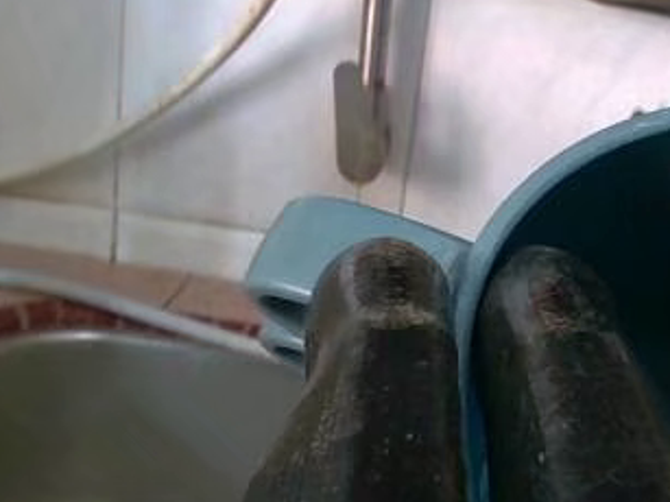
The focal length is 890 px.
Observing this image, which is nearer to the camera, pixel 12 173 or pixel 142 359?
pixel 142 359

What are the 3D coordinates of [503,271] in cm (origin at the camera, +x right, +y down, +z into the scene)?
(1.6, 0.2, 7.9)

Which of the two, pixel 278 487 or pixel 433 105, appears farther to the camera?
pixel 433 105

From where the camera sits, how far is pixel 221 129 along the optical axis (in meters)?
0.567

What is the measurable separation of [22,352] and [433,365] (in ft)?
1.593

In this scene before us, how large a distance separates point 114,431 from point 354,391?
508 millimetres

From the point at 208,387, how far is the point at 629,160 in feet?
1.502

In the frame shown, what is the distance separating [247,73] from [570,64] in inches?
7.94

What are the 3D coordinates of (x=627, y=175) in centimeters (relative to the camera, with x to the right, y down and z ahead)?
(3.2, -0.8, 9.4)

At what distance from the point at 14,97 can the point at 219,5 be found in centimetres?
15.1

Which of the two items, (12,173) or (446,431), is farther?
(12,173)

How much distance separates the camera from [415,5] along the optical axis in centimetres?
52.6

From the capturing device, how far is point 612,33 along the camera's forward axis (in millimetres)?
516

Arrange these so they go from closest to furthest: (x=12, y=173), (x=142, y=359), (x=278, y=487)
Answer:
1. (x=278, y=487)
2. (x=142, y=359)
3. (x=12, y=173)

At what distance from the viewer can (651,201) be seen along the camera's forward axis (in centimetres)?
10.0

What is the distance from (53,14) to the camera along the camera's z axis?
56.0cm

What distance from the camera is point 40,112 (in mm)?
581

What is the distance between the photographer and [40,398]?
518mm

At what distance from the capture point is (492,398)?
6.7 cm

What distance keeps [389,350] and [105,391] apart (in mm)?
495

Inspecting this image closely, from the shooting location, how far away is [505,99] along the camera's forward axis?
53.7 cm

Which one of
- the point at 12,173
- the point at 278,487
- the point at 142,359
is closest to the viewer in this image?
the point at 278,487

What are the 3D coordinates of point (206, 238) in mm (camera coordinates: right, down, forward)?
(-85, -8, 593)
